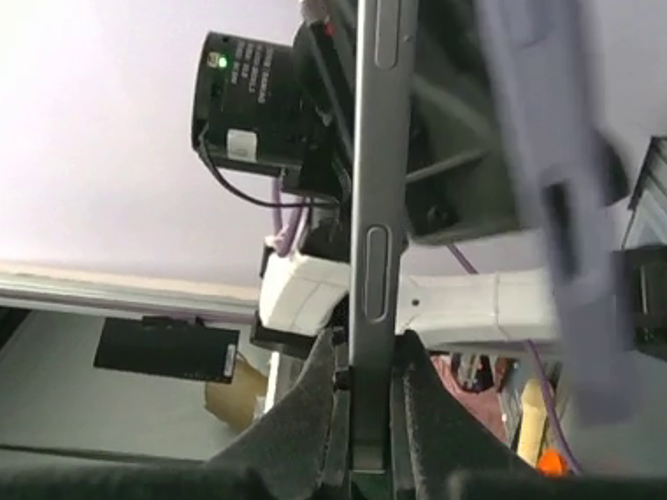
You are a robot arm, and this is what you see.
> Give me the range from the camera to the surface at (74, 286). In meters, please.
Somewhere near 0.916m.
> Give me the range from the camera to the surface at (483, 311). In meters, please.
Somewhere near 0.560m.
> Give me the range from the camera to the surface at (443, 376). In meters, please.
Somewhere near 1.530m.
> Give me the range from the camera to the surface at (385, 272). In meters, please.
Somewhere near 0.108m.
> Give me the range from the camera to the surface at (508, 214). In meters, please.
Somewhere near 0.187m.
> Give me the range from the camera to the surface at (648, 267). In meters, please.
Somewhere near 0.514m.
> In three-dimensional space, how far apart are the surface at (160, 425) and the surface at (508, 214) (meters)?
~3.487m
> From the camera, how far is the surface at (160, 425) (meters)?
Approximately 3.443m.
